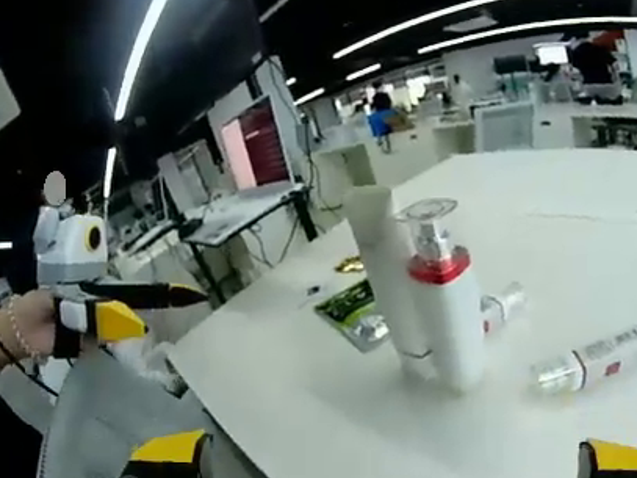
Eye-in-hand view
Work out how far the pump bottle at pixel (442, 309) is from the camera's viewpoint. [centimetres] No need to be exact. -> 22
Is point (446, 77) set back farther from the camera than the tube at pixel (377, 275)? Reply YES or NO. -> YES
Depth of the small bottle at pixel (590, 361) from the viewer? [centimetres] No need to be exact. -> 18
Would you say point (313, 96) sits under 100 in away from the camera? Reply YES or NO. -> NO
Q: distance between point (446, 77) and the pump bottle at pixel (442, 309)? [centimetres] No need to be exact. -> 665
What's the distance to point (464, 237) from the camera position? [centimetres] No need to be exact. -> 53
